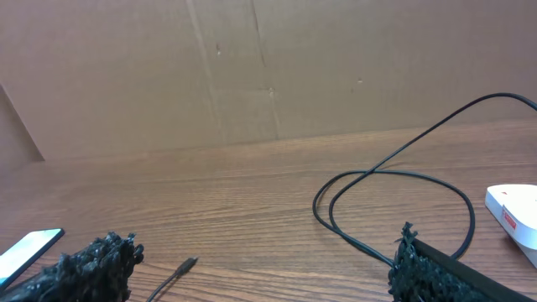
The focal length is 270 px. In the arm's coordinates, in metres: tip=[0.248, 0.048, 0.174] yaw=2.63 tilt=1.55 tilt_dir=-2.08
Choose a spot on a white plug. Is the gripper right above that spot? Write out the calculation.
White plug: at (512, 198)
Going straight down, the gripper lands: below the picture
Gap right in the picture: about 0.249 m
Gap up in the picture: about 0.181 m
Picture right, in the arm's axes = (cos(yaw), sin(yaw)) = (cos(2.63), sin(2.63)) = (-0.872, 0.490)
Picture up, in the arm's axes = (-sin(yaw), cos(yaw)) = (-0.490, -0.872)
Move = gap right * picture right + gap up * picture up = 0.249 * (-0.872, 0.490) + 0.181 * (-0.490, -0.872) = (-0.306, -0.036) m
Goal = tip + move = (0.248, 0.048) + (-0.306, -0.036) = (-0.058, 0.012) m
Length of the move = sqrt((-0.306)^2 + (-0.036)^2) = 0.308 m
Lined up (within 0.02 m)? 0.308 >= 0.02, so no
